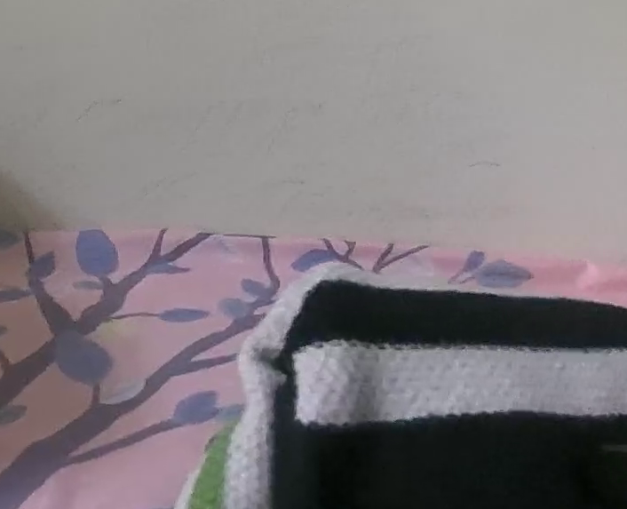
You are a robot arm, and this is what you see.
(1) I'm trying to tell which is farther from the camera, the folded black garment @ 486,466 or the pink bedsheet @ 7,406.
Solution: The pink bedsheet
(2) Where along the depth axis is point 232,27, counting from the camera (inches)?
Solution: 15.6 inches
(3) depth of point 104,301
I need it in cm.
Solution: 36.3 centimetres
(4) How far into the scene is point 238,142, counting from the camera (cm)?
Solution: 42.6 centimetres
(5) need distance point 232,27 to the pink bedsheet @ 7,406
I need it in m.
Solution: 0.265 metres
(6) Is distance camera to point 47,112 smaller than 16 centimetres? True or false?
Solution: False
